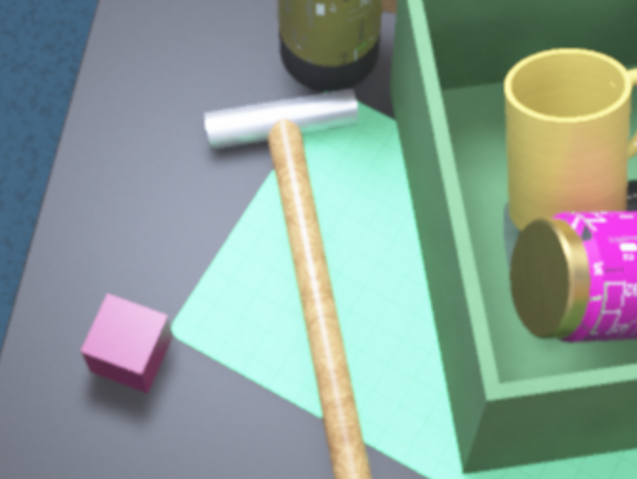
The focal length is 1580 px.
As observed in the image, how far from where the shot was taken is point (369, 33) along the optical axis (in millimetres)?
1129

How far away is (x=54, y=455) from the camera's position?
3.532 feet

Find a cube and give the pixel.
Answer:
(126,344)

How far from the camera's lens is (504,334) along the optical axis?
110.6cm

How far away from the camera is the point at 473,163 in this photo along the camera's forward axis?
45.60 inches

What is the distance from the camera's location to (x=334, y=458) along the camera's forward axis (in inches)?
41.46

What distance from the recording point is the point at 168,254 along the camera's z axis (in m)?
1.135

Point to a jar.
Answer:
[615, 275]

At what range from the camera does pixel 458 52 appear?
1.132 m

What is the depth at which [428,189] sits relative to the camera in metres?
1.046
